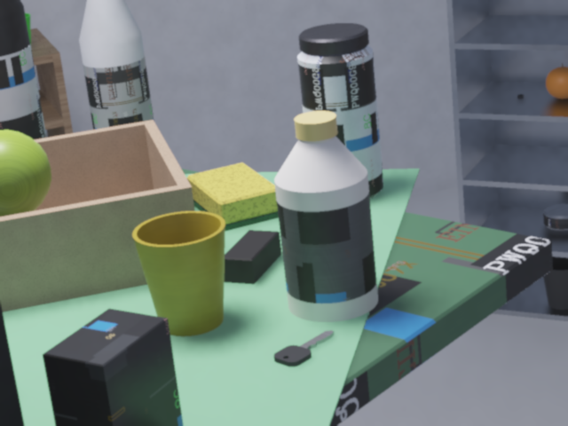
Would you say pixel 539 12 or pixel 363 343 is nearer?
pixel 363 343

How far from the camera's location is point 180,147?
3.59 meters

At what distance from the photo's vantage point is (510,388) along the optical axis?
2795 mm

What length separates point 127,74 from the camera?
4.276 feet

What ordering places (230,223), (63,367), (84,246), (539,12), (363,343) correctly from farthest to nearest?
1. (539,12)
2. (230,223)
3. (84,246)
4. (363,343)
5. (63,367)

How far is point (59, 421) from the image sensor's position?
822 millimetres

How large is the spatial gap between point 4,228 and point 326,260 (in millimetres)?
256

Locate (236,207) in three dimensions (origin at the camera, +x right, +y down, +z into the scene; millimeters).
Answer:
(-41, -5, 1183)

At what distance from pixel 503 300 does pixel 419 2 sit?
2715 mm

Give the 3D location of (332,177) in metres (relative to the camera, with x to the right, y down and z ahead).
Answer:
(0.034, -0.025, 0.964)

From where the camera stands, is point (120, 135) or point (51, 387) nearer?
point (51, 387)

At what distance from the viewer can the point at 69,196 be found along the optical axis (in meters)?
1.25

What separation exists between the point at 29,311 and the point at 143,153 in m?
0.24

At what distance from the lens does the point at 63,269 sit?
107.4 cm

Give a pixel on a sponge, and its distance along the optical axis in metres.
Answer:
(234, 195), 1.188 metres

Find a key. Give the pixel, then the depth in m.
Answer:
(301, 351), 0.949 m

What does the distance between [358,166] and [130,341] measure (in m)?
0.25

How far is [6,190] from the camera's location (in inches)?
42.91

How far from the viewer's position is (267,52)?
11.769 ft
